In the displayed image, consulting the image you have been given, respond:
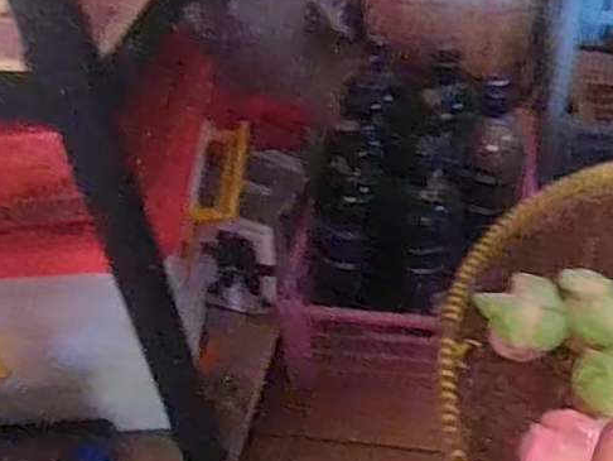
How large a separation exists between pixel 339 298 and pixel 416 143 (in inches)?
7.96

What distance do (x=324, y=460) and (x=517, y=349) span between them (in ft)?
0.848

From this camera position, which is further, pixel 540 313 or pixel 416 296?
pixel 416 296

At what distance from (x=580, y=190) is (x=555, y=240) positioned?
0.227 ft

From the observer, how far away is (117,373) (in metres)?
0.753

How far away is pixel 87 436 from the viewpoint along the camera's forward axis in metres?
0.742

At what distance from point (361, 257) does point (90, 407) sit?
13.52 inches

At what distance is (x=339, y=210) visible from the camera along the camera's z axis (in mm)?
912

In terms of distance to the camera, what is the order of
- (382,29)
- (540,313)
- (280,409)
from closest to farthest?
(540,313), (280,409), (382,29)

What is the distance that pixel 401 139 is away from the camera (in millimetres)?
933

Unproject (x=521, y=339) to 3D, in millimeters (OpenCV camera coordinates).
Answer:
(195, 98, 693)

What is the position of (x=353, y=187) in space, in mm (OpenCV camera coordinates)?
(56, -48, 918)

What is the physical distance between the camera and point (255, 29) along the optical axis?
1006 millimetres

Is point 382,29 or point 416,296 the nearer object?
point 416,296

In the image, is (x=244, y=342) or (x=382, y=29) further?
(x=382, y=29)

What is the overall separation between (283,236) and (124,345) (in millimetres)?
216

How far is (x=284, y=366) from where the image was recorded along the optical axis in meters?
0.853

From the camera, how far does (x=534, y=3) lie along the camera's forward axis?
1292mm

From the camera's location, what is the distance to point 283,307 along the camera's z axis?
873 mm

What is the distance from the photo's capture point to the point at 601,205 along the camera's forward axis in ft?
2.821

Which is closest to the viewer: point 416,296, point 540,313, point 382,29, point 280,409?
point 540,313

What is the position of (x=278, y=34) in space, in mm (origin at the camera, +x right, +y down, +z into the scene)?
(-33, -247, 1049)

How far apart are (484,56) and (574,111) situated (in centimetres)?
29.0
